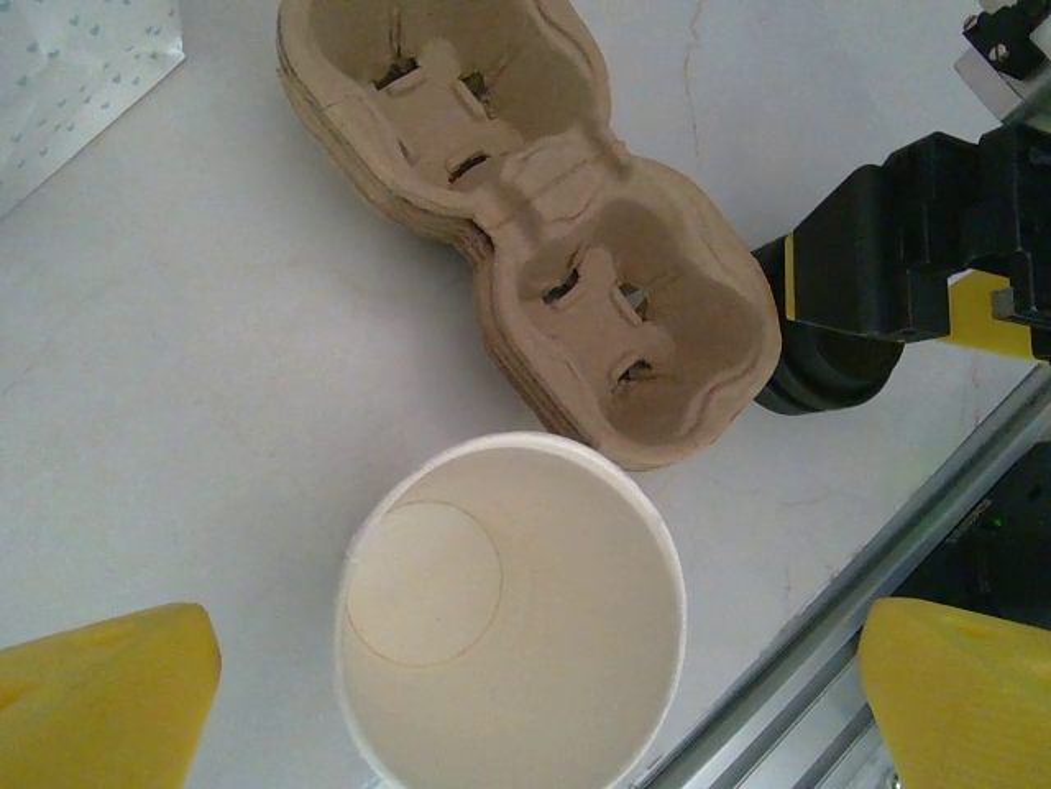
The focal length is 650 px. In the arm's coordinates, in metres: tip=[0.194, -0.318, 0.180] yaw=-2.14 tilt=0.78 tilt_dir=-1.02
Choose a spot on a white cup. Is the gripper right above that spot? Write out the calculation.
White cup: at (513, 604)
Going straight down, the gripper lands at: (364, 583)
Offset right in the image ≈ 0.054 m
Offset up in the image ≈ -0.008 m
Image right, in the arm's axes = (cos(yaw), sin(yaw)) = (cos(-2.14), sin(-2.14)) = (-0.539, -0.842)
Image up, in the arm's axes = (-sin(yaw), cos(yaw)) = (0.842, -0.539)
Move = offset right × image right + offset up × image up = 0.054 × (-0.539, -0.842) + (-0.008) × (0.842, -0.539) = (-0.036, -0.041) m
Goal = tip + move = (0.194, -0.318) + (-0.036, -0.041) = (0.158, -0.359) m
Length of the move = √((-0.036)² + (-0.041)²) = 0.055 m
Lined up (within 0.02 m)? 0.055 ≥ 0.02, so no
